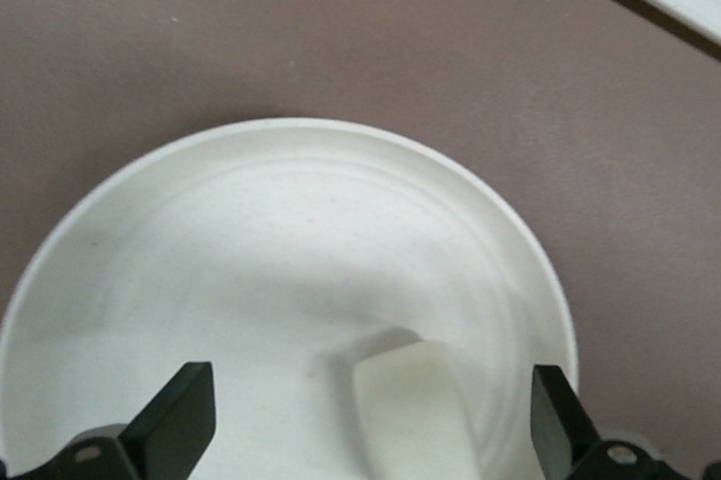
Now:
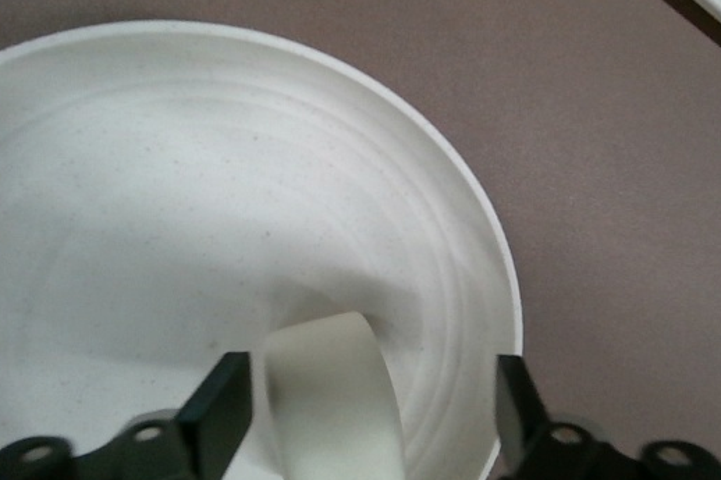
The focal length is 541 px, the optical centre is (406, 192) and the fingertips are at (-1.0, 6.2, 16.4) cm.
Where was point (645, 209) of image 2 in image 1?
[684, 229]
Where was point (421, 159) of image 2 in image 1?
[473, 207]
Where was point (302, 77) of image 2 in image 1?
[368, 148]
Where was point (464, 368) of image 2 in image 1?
[526, 384]
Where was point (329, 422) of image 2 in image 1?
[413, 437]
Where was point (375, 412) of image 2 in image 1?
[451, 426]
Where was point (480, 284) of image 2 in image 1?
[535, 310]
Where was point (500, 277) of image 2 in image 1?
[551, 303]
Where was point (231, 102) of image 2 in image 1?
[312, 173]
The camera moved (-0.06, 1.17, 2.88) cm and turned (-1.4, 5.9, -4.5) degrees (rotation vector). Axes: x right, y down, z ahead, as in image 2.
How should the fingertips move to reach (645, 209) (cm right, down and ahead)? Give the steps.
Match in image 1: (684, 229)
Lens distortion: small
With the camera's turn undone = (684, 229) rotated by (1.4, -5.9, 4.5) degrees = (614, 233)
Parallax in x = 614 - 645 = -31 px
Pixels from centre = 614 - 406 = 208 px
Depth = (focal length * move right - pixels from centre * move ahead) / parallax = (541 * (-0.06) - 208 * 2.88) / (-31) = (-32.46 - 599.04) / (-31) = -631.5 / (-31) = 20.4 cm
Right of the camera = (x - centre x) * depth / focal length = (645 - 406) * 20.4 / 541 = 9.0 cm
Down from the camera = (y - centre y) * depth / focal length = (209 - 192) * 20.4 / 541 = 0.6 cm
Offset = (right, down, depth) - fingertips = (9.0, 0.6, 20.4) - (-1.0, 6.2, 16.4) = (10.0, -5.6, 4.0) cm
If I closed now, would that point be between the fingertips? no
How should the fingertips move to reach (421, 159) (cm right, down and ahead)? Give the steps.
Match in image 1: (473, 207)
Lens distortion: small
With the camera's turn undone = (473, 207) rotated by (1.4, -5.9, 4.5) degrees = (416, 197)
Parallax in y = 197 - 159 = 38 px
Pixels from centre = 197 - 192 = 5 px
Depth = (focal length * move down - pixels from centre * move ahead) / parallax = (541 * 1.17 - 5 * 2.88) / 38 = (632.97 - 14.4) / 38 = 618.57 / 38 = 16.3 cm
Right of the camera = (x - centre x) * depth / focal length = (421 - 406) * 16.3 / 541 = 0.5 cm
Down from the camera = (y - centre y) * depth / focal length = (159 - 192) * 16.3 / 541 = -1.0 cm
Offset = (right, down, depth) - fingertips = (0.5, -1.0, 16.3) - (-1.0, 6.2, 16.4) = (1.5, -7.2, -0.1) cm
If I closed now, would that point be between the fingertips? no
